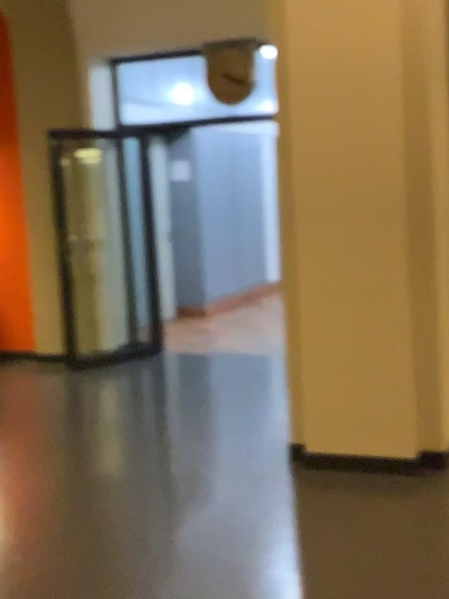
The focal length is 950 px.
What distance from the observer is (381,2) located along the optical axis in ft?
14.6

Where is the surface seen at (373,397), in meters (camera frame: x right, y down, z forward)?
(0.75, 0.49, 4.75)

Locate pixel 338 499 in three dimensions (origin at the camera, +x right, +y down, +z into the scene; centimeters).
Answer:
(52, 91, 438)

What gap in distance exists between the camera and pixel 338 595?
3.40m

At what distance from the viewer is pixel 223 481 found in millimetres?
4707

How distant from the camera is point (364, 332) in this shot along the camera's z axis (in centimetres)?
471

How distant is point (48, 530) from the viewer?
4.27 metres

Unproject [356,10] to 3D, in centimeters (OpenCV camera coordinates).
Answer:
(63, -137, 446)

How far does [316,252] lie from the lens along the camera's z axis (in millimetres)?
4662

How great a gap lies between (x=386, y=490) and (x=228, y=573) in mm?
1136

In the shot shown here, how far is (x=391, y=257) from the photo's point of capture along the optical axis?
4.66 metres

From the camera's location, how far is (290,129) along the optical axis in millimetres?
4656

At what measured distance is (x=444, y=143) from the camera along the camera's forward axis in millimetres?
4499
